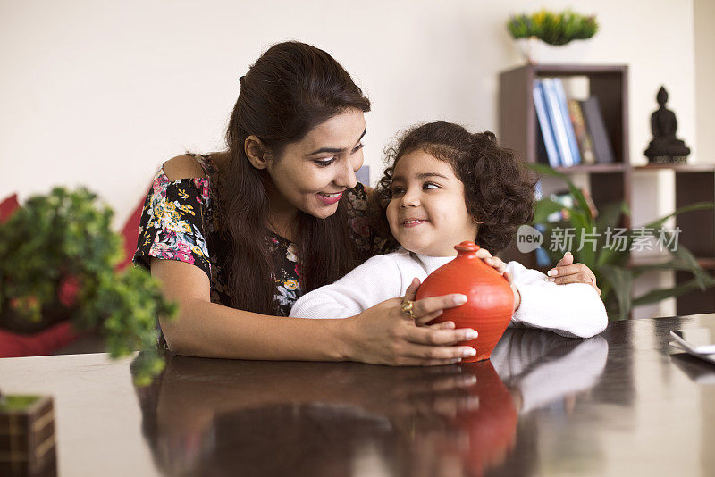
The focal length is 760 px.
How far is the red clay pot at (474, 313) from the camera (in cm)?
112.3
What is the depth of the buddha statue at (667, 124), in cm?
371.1
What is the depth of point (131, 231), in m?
3.114
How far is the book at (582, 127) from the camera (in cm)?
360.9
